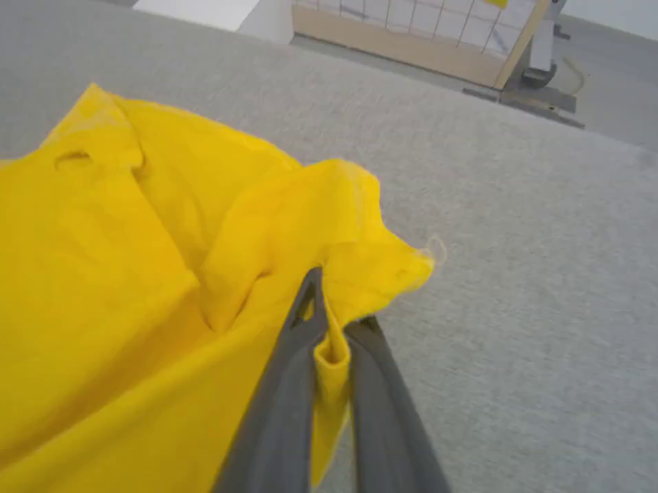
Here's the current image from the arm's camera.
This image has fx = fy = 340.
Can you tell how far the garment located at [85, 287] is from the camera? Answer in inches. 5.4
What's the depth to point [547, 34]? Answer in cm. 67.0
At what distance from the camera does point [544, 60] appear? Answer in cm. 63.4
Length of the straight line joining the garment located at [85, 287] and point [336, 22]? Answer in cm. 75.8
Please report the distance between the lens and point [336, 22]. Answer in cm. 70.3
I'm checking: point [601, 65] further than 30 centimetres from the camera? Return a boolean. True
